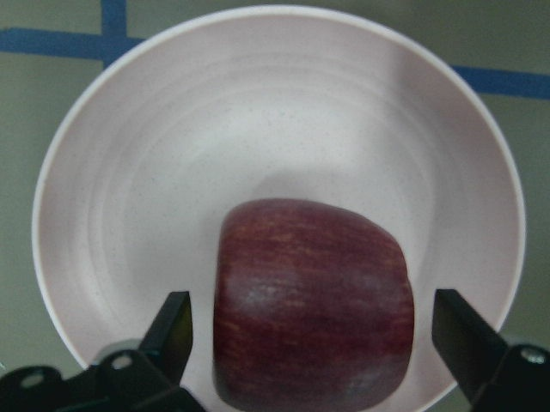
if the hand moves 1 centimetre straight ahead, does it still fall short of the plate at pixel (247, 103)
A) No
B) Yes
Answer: B
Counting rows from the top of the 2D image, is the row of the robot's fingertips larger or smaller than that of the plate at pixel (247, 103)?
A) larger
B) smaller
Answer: A
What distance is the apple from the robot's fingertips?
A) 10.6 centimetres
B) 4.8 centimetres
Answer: B
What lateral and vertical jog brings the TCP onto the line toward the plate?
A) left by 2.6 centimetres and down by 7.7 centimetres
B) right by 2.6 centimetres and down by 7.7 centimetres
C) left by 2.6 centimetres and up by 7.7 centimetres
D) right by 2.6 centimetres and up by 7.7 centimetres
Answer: C
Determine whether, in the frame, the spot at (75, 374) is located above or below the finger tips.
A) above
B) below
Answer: B
